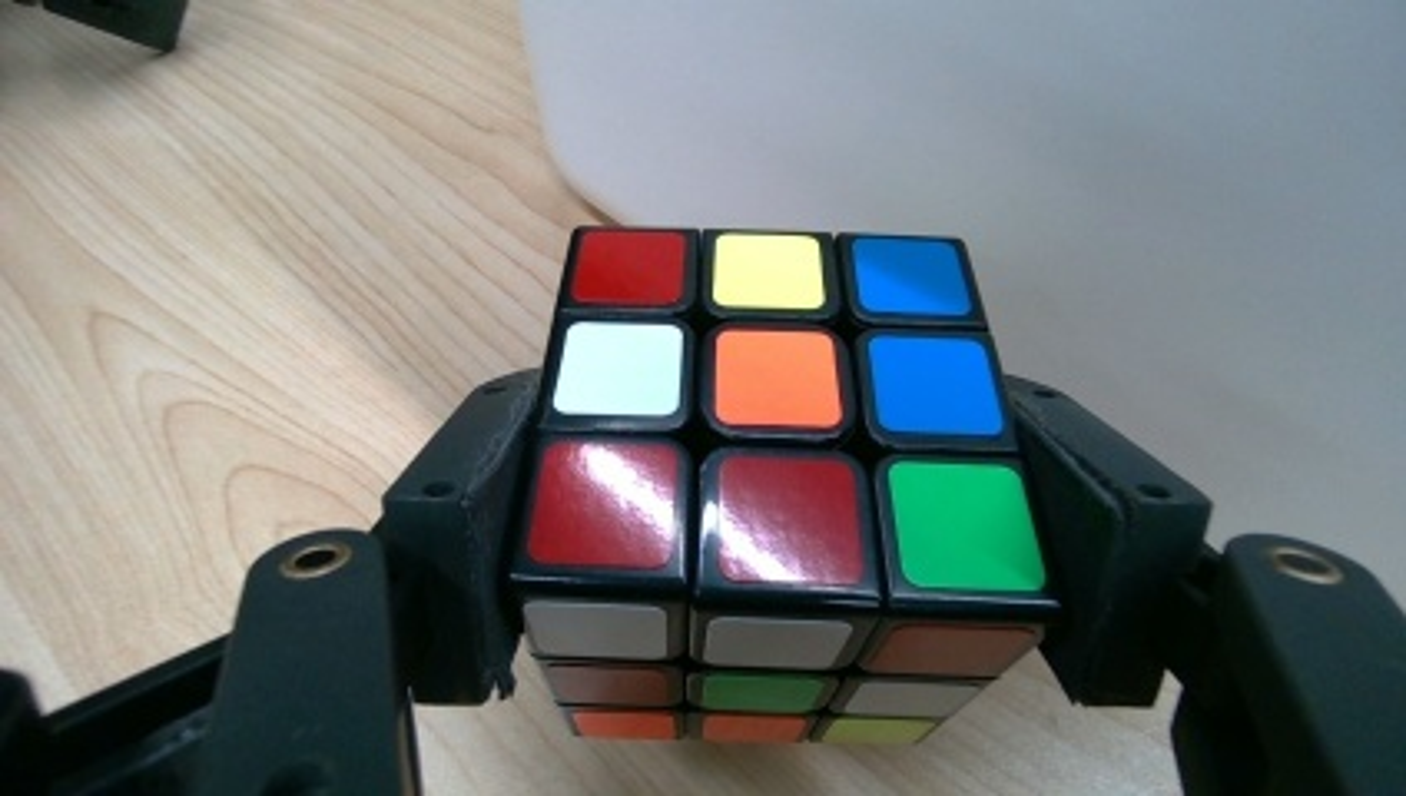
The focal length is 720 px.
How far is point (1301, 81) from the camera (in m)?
0.079
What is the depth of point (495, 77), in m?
0.271
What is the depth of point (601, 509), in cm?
7.8
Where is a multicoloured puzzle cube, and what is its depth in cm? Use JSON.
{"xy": [777, 578], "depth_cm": 7.4}
